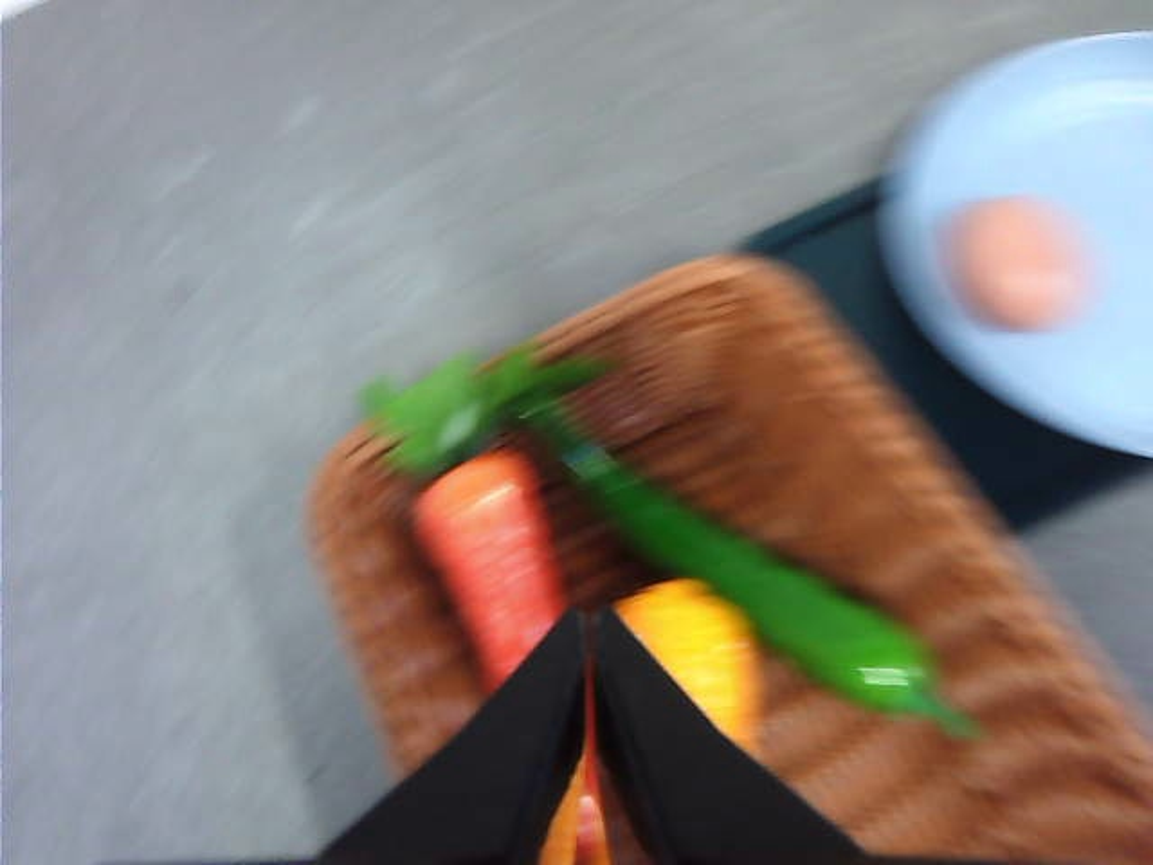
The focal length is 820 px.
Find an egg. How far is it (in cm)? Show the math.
Pixel: (1015, 256)
Opposite edges: (1007, 197), (1025, 329)
Size in the image = sqrt((1025 - 1007)^2 + (329 - 197)^2) = 133 px
True size: about 5.5 cm
Depth = focal length * true size / size in the image = 820 * 5.5 / 133 = 33.9 cm
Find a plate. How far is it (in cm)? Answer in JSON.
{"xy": [1051, 125], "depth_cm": 37.5}
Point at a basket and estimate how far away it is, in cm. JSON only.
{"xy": [739, 395], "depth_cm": 33.1}
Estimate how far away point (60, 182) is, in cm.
47.1
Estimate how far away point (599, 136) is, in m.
0.42
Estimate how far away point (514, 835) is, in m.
0.07
